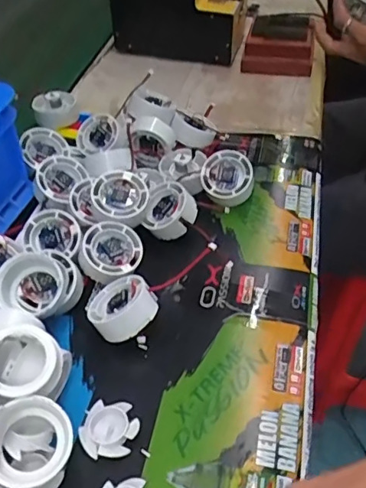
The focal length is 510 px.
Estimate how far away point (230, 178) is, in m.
0.53
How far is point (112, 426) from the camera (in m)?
0.36
